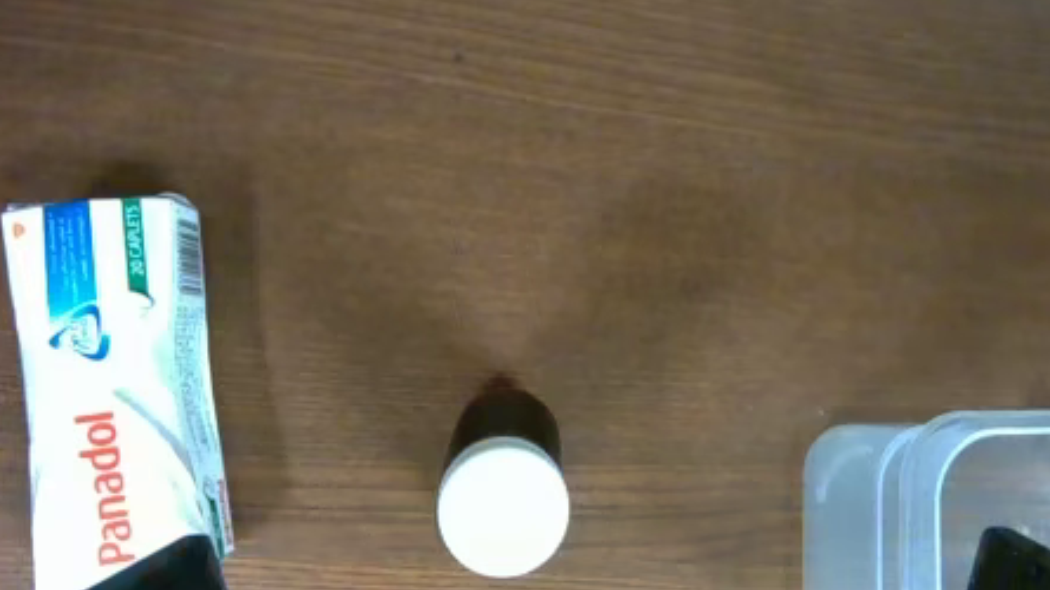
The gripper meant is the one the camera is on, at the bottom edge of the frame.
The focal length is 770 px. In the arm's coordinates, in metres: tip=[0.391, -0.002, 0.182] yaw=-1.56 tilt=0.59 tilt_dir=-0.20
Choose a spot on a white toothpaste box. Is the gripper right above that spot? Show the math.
White toothpaste box: pixel (107, 253)
Going straight down, the gripper lands at: (550, 495)
Gap right in the picture ~ -0.134 m
Gap up in the picture ~ 0.065 m
Picture right, in the arm's axes = (cos(yaw), sin(yaw)) = (cos(-1.56), sin(-1.56)) = (0.011, -1.000)
Picture up, in the arm's axes = (-sin(yaw), cos(yaw)) = (1.000, 0.011)
Move = gap right * picture right + gap up * picture up = -0.134 * (0.011, -1.000) + 0.065 * (1.000, 0.011) = (0.064, 0.135) m
Target = tip + move = (0.391, -0.002) + (0.064, 0.135) = (0.455, 0.133) m
Distance to move = sqrt(0.064**2 + 0.135**2) = 0.149 m
Lined up (within 0.02 m)? 0.149 >= 0.02, so no
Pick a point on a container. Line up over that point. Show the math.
Container: pixel (914, 487)
Going straight down, the gripper lands at: (550, 495)
Gap right in the picture ~ 0.102 m
Gap up in the picture ~ -0.002 m
Picture right, in the arm's axes = (cos(yaw), sin(yaw)) = (cos(-1.56), sin(-1.56)) = (0.011, -1.000)
Picture up, in the arm's axes = (-sin(yaw), cos(yaw)) = (1.000, 0.011)
Move = gap right * picture right + gap up * picture up = 0.102 * (0.011, -1.000) + (-0.002) * (1.000, 0.011) = (-0.001, -0.102) m
Target = tip + move = (0.391, -0.002) + (-0.001, -0.102) = (0.390, -0.104) m
Distance to move = sqrt((-0.001)**2 + (-0.102)**2) = 0.102 m
Already lined up (within 0.02 m)? 0.102 >= 0.02, so no
